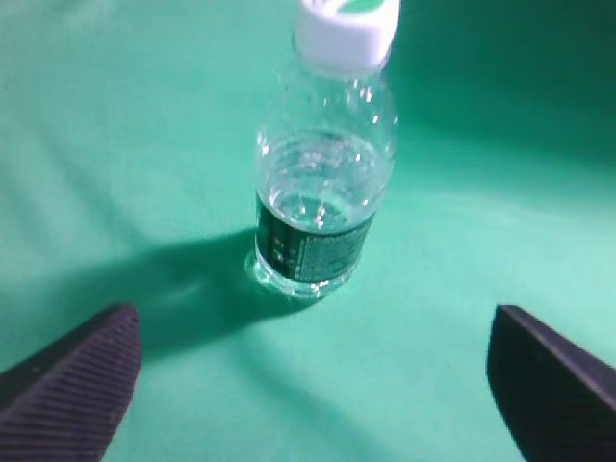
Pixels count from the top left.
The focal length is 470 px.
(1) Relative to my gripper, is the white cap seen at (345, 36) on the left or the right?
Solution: Right.
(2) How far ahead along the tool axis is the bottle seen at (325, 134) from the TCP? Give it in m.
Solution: Around 0.09 m.
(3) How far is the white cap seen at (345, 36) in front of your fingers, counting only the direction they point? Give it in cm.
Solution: Around 8 cm.
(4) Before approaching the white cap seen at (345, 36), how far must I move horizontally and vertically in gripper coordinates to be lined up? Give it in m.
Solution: 0.01 m to the right; 0.07 m up.
